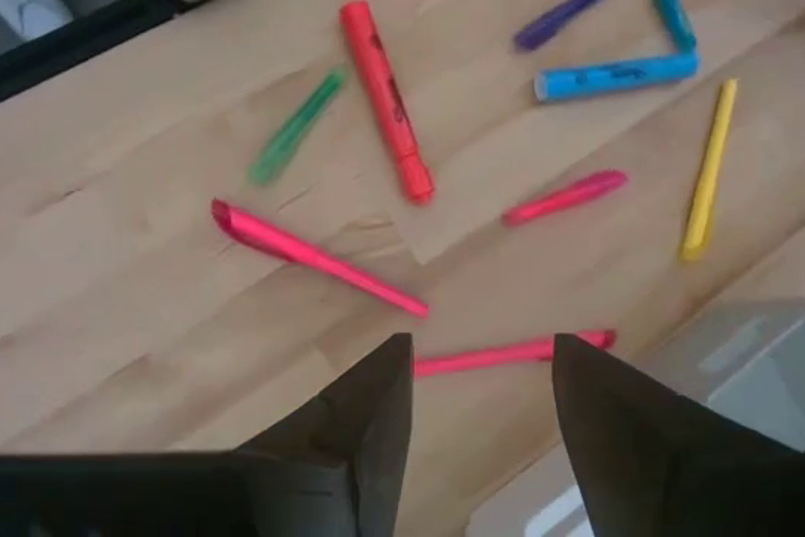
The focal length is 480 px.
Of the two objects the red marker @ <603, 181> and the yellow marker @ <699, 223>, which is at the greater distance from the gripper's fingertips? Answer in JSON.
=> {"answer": "yellow marker"}
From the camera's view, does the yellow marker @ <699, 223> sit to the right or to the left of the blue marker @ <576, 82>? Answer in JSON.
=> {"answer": "right"}
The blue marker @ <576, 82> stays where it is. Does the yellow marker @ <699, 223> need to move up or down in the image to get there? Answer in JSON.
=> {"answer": "up"}
